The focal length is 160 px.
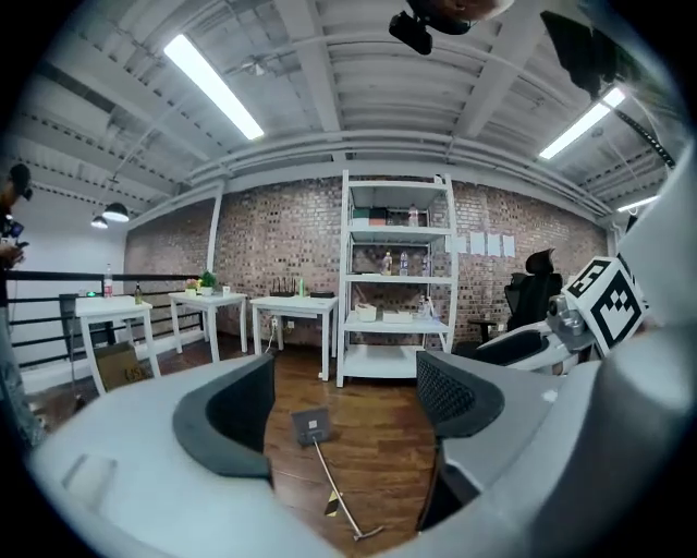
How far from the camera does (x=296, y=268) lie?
6.602 feet

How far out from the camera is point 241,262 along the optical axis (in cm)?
209.3

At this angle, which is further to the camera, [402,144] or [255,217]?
[255,217]

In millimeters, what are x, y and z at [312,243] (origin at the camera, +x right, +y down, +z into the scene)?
(-460, -395, 2002)

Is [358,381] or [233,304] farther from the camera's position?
[233,304]

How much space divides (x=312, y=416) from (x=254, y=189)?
2771 millimetres

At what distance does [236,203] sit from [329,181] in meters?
1.473

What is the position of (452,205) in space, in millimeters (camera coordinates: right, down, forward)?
(900, -607, 1228)

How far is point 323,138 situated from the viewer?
58.90 inches

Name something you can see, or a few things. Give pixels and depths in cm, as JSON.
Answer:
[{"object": "pan", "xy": [309, 424], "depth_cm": 75.6}]

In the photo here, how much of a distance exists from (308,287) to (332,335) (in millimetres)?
658

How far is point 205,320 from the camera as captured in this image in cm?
188.2

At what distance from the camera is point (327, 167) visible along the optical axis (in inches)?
78.06

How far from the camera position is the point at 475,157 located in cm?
145.5

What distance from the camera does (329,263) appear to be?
1.976 metres

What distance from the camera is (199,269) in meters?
2.161

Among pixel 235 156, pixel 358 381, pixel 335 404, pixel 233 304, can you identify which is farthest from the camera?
pixel 233 304

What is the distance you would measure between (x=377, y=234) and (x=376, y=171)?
3.557 ft
